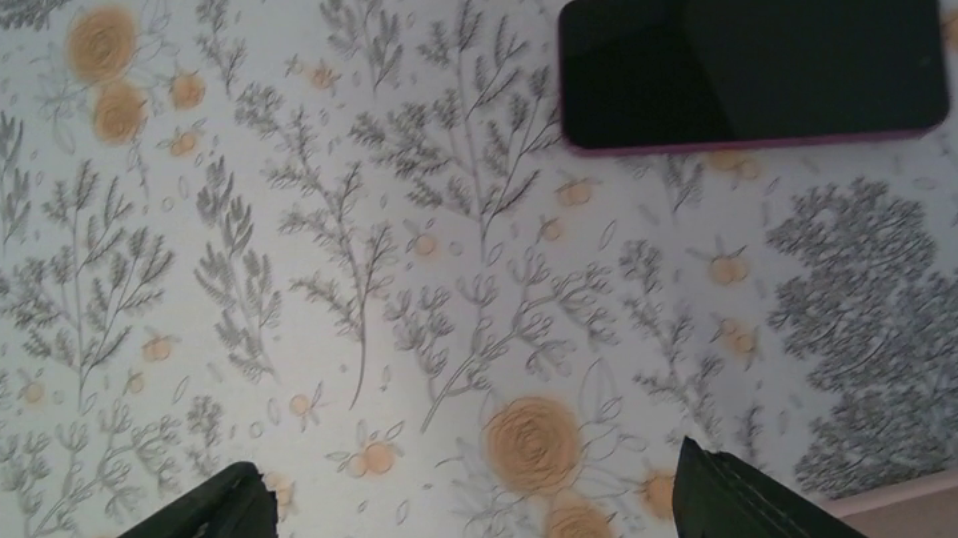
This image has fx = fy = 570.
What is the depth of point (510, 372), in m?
0.238
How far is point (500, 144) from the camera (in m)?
0.251
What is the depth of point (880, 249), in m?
0.222
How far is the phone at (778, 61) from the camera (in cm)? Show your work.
Actual size ≈ 14.6 cm
Edge pixels: (561, 81), (944, 46)
Size in the image = √((944 − 561)² + (81 − 46)²) = 385 px
Depth = focal length × actual size ÷ size in the image = 570 × 14.6 ÷ 385 = 21.6 cm
